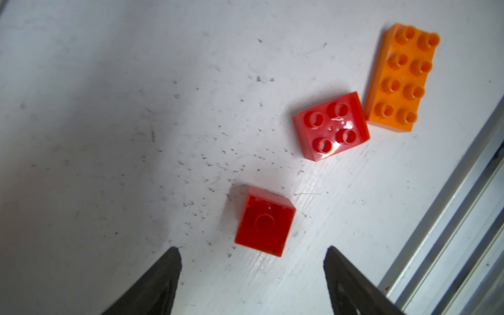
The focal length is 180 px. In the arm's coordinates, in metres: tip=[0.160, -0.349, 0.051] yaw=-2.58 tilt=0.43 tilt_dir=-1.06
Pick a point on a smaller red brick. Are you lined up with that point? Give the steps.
Smaller red brick: pixel (264, 220)
Going straight down, the gripper lands at: (250, 238)
Offset right in the picture ≈ 0.009 m
Offset up in the picture ≈ 0.010 m
Picture right, in the arm's axes = (cos(yaw), sin(yaw)) = (cos(-2.58), sin(-2.58)) = (-0.846, -0.533)
Picture up, in the arm's axes = (-sin(yaw), cos(yaw)) = (0.533, -0.846)
Move = offset right * picture right + offset up * picture up = 0.009 * (-0.846, -0.533) + 0.010 * (0.533, -0.846) = (-0.002, -0.013) m
Target = tip + move = (0.160, -0.349) + (-0.002, -0.013) = (0.158, -0.362) m
Length of the move = sqrt((-0.002)^2 + (-0.013)^2) = 0.013 m
Lined up (within 0.02 m)? 0.013 < 0.02, so yes
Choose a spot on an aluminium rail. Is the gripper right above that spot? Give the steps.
Aluminium rail: pixel (449, 218)
Going straight down, the gripper lands at: (250, 238)
Offset right in the picture ≈ 0.154 m
Offset up in the picture ≈ 0.001 m
Picture right, in the arm's axes = (cos(yaw), sin(yaw)) = (cos(-2.58), sin(-2.58)) = (-0.846, -0.533)
Picture up, in the arm's axes = (-sin(yaw), cos(yaw)) = (0.533, -0.846)
Move = offset right * picture right + offset up * picture up = 0.154 * (-0.846, -0.533) + 0.001 * (0.533, -0.846) = (-0.130, -0.083) m
Target = tip + move = (0.160, -0.349) + (-0.130, -0.083) = (0.030, -0.432) m
Length of the move = sqrt((-0.130)^2 + (-0.083)^2) = 0.154 m
Lined up (within 0.02 m)? 0.154 >= 0.02, so no
